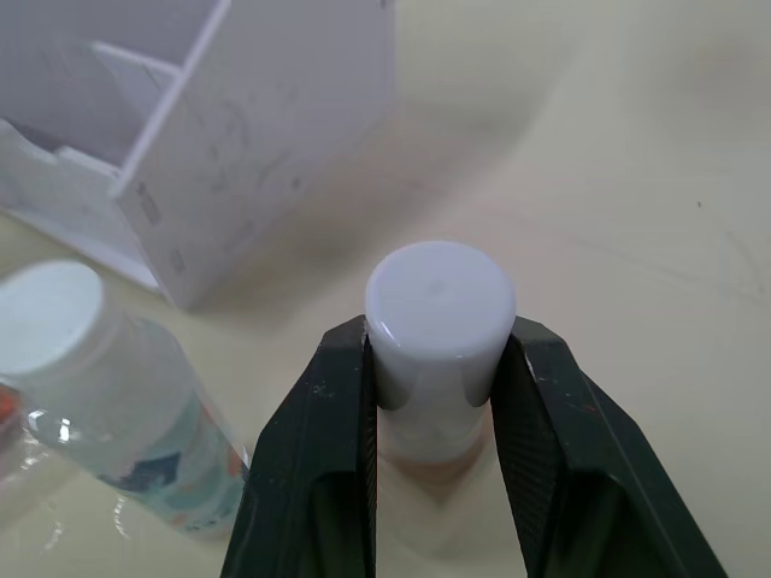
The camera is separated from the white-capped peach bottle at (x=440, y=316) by 7.6 centimeters.
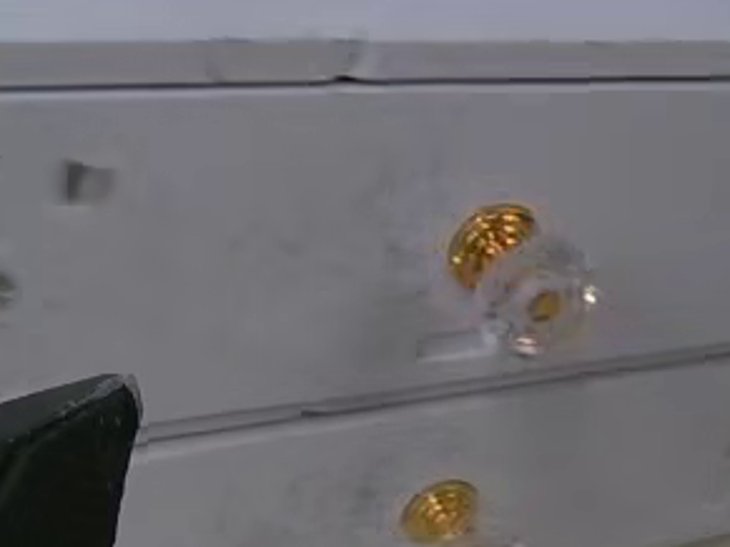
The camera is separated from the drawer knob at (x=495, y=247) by 14.1 centimeters.
